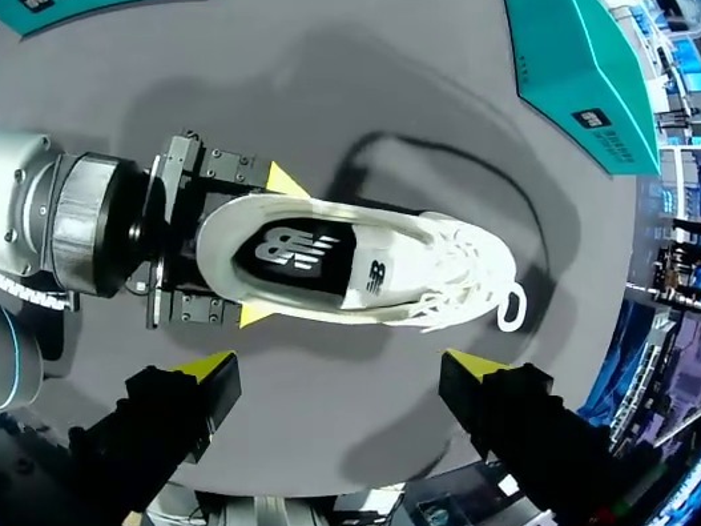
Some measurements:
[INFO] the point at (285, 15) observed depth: 0.20 m
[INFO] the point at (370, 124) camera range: 0.24 m
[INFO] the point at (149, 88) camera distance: 0.18 m
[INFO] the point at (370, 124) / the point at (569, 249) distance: 0.38 m
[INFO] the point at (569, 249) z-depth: 0.36 m
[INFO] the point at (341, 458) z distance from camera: 0.30 m
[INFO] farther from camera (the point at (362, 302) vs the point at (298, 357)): The point at (298, 357)
